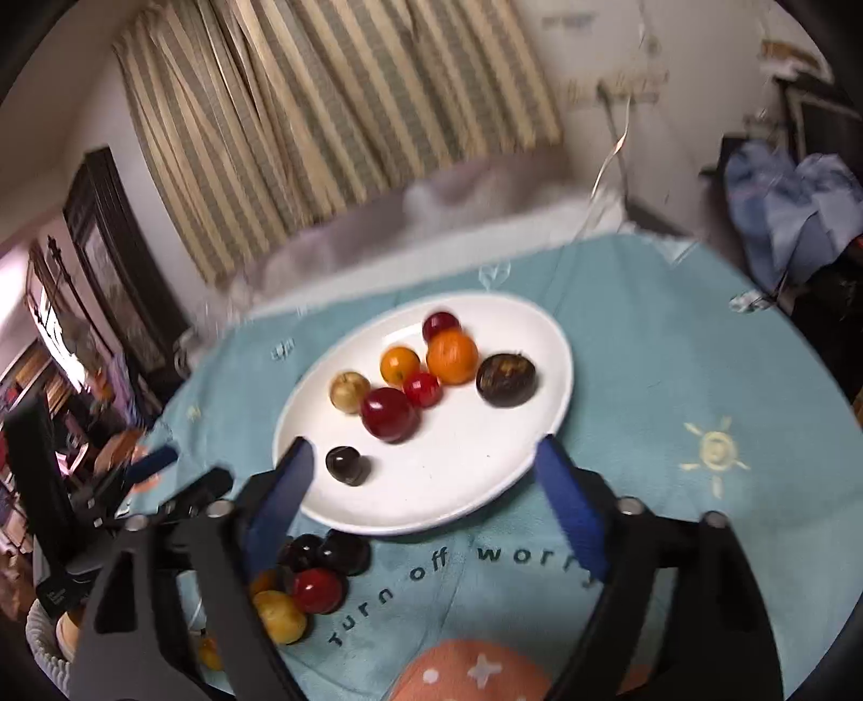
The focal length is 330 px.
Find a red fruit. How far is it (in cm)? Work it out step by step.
Position in the image: (420, 387)
Endpoints: (413, 374), (433, 405)
Span in pixels = √((433 − 413)² + (405 − 374)²) = 37 px
Real span ≈ 3.0 cm
Distance from the camera = focal length × real span / span in pixels = 330 × 3.0 / 37 = 26.8 cm
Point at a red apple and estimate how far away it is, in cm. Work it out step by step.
Position in the image: (388, 414)
Endpoints: (371, 391), (404, 438)
Span in pixels = √((404 − 371)² + (438 − 391)²) = 57 px
Real span ≈ 4.4 cm
Distance from the camera = focal length × real span / span in pixels = 330 × 4.4 / 57 = 25.5 cm
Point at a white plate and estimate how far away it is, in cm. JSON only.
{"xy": [468, 451], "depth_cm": 22.1}
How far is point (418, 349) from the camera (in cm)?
33.9
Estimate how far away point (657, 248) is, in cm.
29.9
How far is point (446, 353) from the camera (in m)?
0.27
